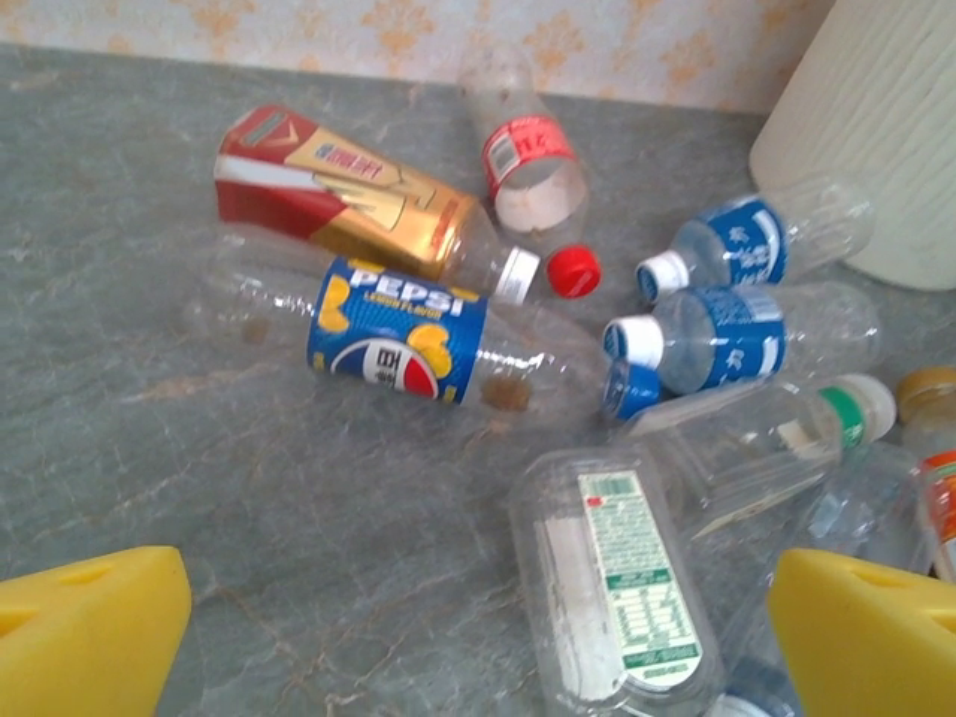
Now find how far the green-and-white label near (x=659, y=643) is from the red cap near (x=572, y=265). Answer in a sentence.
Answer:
The segment joining the red cap near (x=572, y=265) and the green-and-white label near (x=659, y=643) has a length of 205 millimeters.
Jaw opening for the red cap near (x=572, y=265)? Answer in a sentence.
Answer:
The breadth of the red cap near (x=572, y=265) is about 31 millimeters.
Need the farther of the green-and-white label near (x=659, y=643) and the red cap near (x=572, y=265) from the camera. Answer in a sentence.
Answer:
For the green-and-white label near (x=659, y=643) versus the red cap near (x=572, y=265), the deeper object is the red cap.
